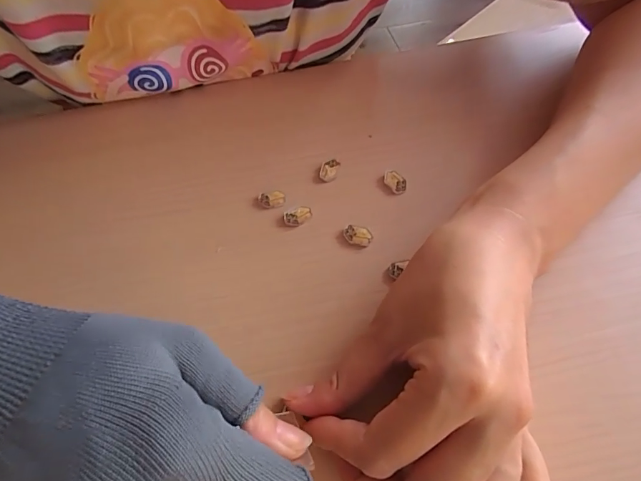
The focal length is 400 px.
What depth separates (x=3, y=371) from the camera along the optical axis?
0.433 ft

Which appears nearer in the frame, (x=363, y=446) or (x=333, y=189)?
(x=363, y=446)

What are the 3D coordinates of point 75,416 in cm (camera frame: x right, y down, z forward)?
(-7.6, 5.4, 12.4)

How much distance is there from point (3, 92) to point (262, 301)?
51.5 centimetres

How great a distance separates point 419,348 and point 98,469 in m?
0.108

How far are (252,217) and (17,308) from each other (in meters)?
0.121

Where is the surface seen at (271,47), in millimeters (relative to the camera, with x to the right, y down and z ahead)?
(-33, -131, 274)

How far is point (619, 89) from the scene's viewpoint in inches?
8.03

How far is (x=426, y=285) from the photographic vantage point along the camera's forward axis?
0.531 feet

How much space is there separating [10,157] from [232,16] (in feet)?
0.575

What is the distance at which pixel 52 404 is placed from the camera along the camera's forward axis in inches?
4.97

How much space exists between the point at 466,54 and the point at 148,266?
0.280m

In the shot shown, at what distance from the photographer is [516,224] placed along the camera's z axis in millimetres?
178

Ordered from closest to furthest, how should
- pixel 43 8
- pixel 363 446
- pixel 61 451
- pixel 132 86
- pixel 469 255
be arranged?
pixel 61 451, pixel 363 446, pixel 469 255, pixel 43 8, pixel 132 86

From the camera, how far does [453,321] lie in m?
0.142

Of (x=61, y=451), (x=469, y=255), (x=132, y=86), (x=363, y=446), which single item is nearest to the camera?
(x=61, y=451)

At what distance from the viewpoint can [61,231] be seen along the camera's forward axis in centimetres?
25.1

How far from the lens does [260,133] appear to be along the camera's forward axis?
281 mm

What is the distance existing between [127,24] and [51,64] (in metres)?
0.053

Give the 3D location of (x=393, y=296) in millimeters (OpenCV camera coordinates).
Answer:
(32, 24, 175)

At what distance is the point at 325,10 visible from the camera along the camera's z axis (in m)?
0.260

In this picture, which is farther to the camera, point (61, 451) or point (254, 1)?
point (254, 1)
